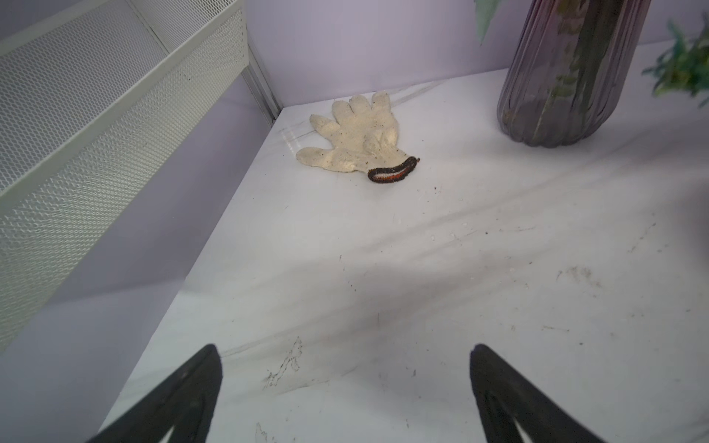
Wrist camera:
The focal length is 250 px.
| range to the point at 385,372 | 20 cm. |
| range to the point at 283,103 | 53 cm. |
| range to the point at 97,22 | 23 cm. |
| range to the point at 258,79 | 46 cm. |
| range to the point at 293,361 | 22 cm. |
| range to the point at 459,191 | 28 cm. |
